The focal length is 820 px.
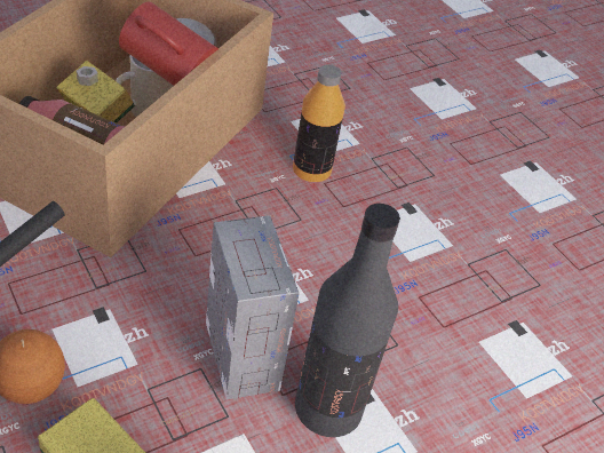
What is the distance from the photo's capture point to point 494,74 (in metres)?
1.417

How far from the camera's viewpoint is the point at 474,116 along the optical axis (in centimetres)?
132.8

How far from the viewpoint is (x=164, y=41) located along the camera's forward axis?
104.4 cm

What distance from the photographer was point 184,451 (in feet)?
2.807

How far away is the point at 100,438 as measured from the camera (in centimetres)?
82.1

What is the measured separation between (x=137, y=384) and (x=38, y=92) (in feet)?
1.584

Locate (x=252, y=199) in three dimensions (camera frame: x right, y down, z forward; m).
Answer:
(-0.069, -0.037, 1.131)

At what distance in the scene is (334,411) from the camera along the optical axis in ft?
2.802

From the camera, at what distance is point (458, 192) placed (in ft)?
3.919

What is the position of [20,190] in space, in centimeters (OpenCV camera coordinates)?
(-36.3, -4.6, 103.5)

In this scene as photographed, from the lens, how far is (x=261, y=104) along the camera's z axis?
1264 millimetres

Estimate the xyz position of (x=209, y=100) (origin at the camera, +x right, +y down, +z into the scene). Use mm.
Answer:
(-123, -169, 1088)

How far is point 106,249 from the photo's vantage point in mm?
1018

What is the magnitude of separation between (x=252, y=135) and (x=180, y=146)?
18.3 cm

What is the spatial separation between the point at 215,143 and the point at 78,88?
0.206m
